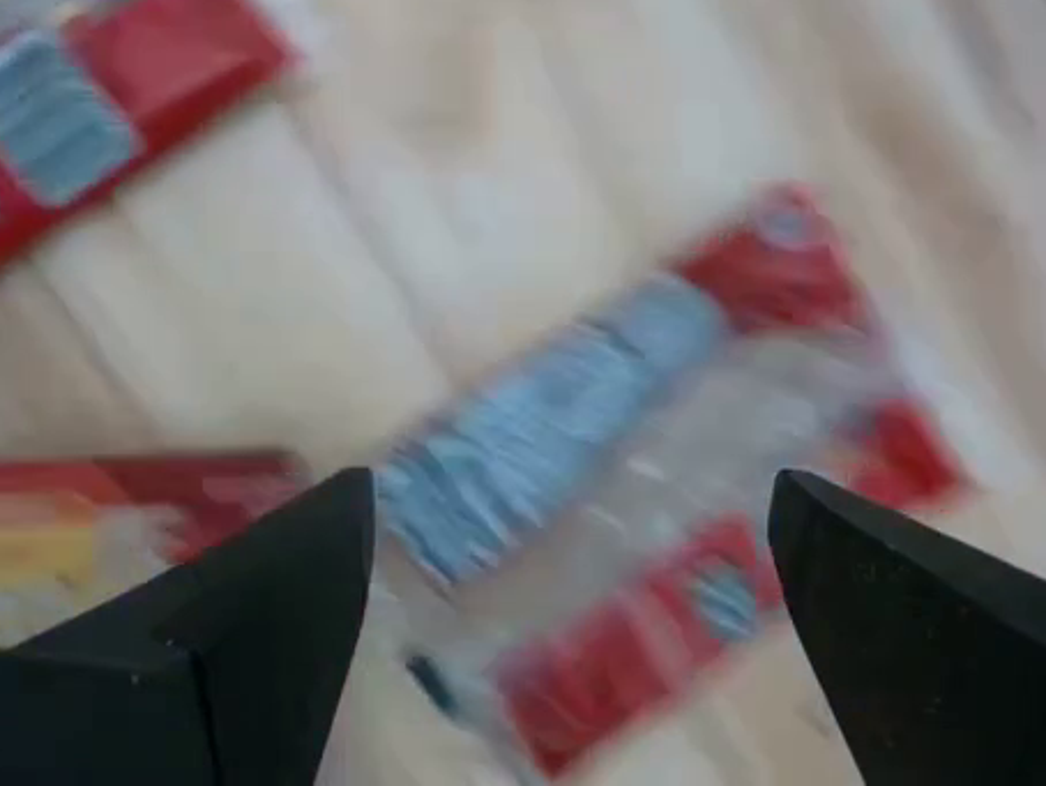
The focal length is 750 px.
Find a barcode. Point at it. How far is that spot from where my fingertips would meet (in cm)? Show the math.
Where the fingertips would meet: pixel (577, 506), depth ≈ 10.9 cm
Barcode: pixel (49, 121), depth ≈ 19.0 cm
Ahead = object depth − fingertip depth = 19.0 − 10.9 = 8.1 cm
Right of the fingertips ≈ -12.9 cm
Down from the fingertips ≈ -8.5 cm
Straight-line distance = √(ahead² + right² + down²) = √(8.1² + (-12.9)² + (-8.5)²) = 17.4 cm
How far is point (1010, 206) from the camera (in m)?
0.249
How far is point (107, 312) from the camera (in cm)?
19.9
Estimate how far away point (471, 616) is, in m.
0.215
